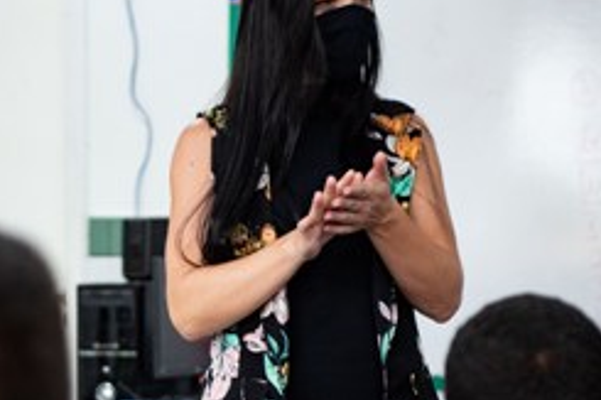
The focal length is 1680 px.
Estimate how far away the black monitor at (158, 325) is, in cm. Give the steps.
Endpoints: (161, 256), (174, 380)
Real size ≈ 33.0 cm
Size in the image = √((174 − 161)² + (380 − 256)²) = 125 px
Distance from the camera = focal length × real size / size in the image = 1680 × 33.0 / 125 = 443.5 cm
